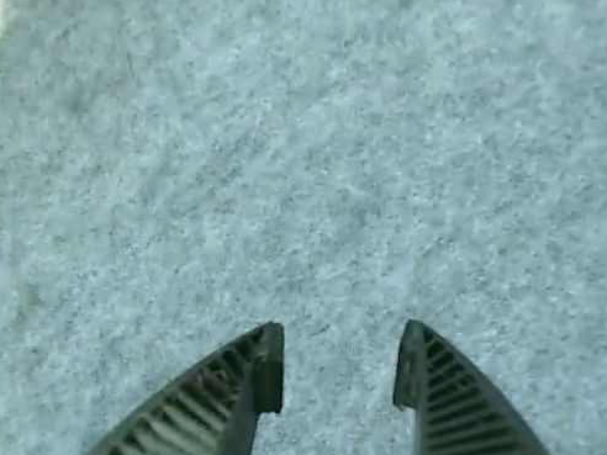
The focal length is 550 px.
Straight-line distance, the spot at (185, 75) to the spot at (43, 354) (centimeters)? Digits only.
11.0
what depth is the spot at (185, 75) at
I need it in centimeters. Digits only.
19.6
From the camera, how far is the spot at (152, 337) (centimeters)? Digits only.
18.7
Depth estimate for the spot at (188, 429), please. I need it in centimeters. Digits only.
9.2
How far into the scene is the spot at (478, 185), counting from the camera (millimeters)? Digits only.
165
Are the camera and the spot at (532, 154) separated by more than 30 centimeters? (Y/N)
N
